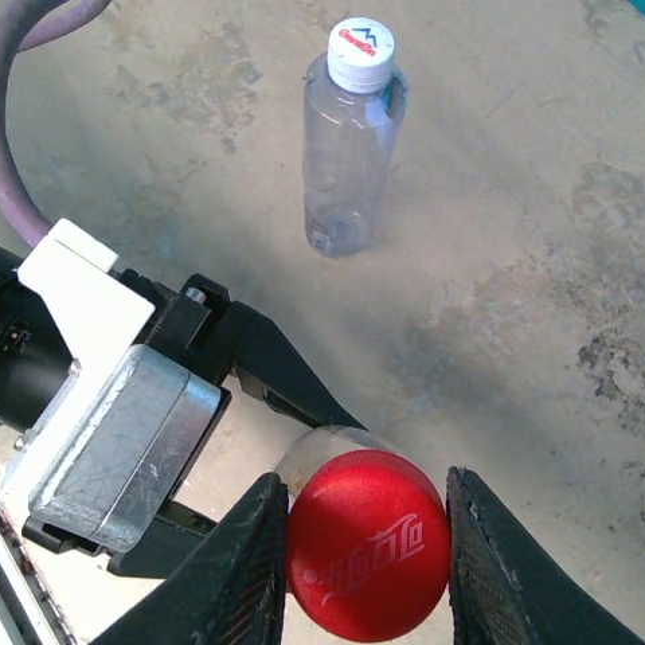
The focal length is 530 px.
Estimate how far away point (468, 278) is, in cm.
41.3
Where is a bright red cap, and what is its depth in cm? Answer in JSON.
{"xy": [367, 544], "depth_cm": 8.5}
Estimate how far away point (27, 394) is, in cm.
17.9
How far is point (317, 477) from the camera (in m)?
0.089
